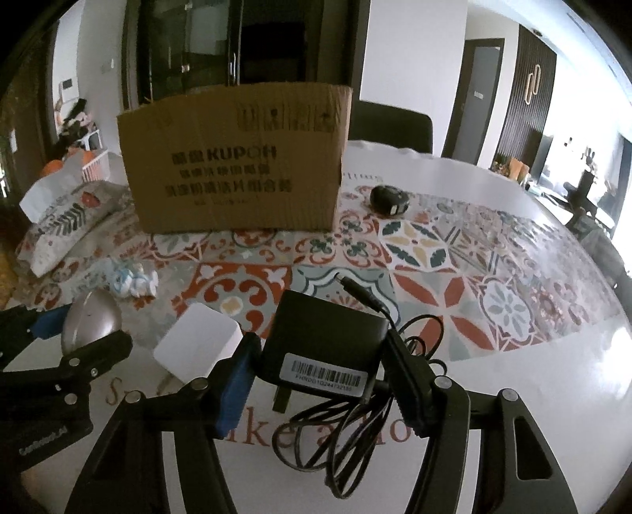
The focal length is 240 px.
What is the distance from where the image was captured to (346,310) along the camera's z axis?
105 millimetres

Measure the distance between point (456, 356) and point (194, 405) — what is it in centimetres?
18.4

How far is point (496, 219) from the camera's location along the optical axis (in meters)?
0.352

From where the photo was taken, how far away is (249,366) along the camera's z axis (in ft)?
0.292

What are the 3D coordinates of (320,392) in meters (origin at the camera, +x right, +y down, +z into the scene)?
(0.000, 0.048, 0.089)

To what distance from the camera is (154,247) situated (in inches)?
9.13

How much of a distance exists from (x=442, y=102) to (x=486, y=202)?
47.47 inches

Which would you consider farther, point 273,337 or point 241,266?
point 241,266

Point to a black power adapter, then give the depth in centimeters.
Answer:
(325, 344), 9.7 centimeters

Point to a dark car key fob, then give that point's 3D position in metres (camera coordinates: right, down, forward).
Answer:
(389, 199), at (0.088, -0.092, 0.291)

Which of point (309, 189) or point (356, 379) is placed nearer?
point (356, 379)

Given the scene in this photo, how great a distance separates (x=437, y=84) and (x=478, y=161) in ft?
5.783

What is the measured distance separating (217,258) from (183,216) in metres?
0.067

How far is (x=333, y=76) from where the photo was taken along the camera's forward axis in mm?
1180

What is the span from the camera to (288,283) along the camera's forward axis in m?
0.209

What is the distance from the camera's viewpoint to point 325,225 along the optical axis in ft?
0.837

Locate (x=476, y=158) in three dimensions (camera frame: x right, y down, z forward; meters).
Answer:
(1.950, -1.422, 2.340)

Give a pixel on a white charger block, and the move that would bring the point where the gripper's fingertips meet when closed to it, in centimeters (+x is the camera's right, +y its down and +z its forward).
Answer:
(197, 346), offset (-7.8, 1.0, 0.6)

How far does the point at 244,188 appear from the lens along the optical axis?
0.216 m

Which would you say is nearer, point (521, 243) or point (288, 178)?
point (288, 178)
